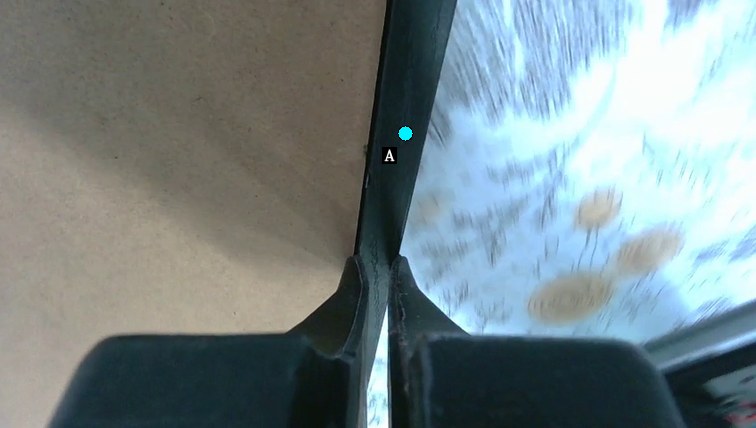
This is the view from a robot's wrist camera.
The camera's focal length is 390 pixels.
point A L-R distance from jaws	Right by 0.9 cm.
